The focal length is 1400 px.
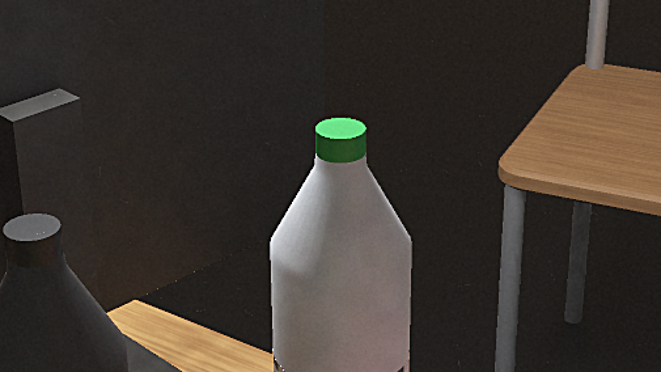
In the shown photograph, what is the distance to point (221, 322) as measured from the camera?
2376mm

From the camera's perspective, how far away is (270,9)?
1097 millimetres

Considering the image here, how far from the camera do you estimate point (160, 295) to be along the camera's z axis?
2457 millimetres

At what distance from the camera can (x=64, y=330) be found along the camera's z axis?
728 millimetres

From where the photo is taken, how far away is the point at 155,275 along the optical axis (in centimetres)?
110.1
